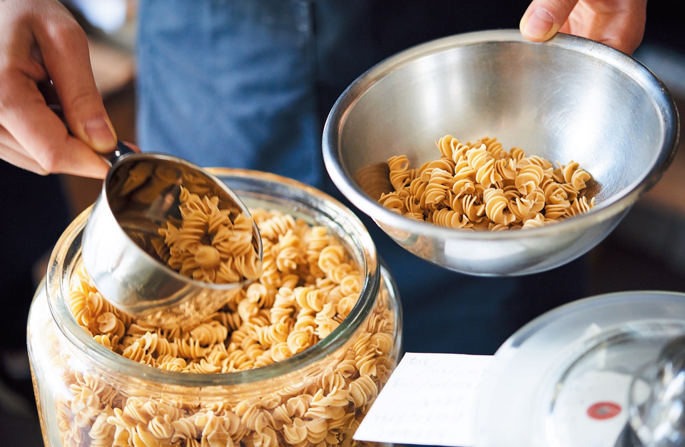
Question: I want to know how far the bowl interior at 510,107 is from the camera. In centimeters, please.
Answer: 56.0 cm

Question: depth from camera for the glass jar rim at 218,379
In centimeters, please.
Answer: 45.6 cm

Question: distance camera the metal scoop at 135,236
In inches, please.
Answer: 19.2 in

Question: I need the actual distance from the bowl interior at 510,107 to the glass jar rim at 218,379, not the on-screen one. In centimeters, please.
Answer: 22.9 cm

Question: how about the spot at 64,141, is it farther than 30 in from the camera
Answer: No

